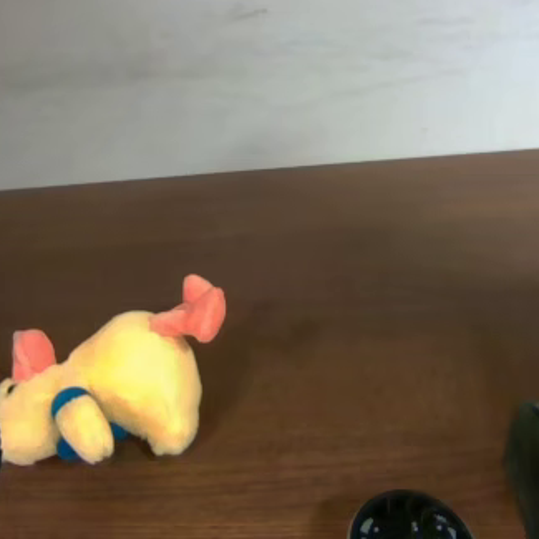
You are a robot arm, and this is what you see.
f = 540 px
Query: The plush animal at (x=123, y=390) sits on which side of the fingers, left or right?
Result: Left!
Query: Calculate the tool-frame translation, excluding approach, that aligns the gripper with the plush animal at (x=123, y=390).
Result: Go 7 cm left and 12 cm down.
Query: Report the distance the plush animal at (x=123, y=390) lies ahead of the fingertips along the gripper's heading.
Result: Estimated 15 cm.
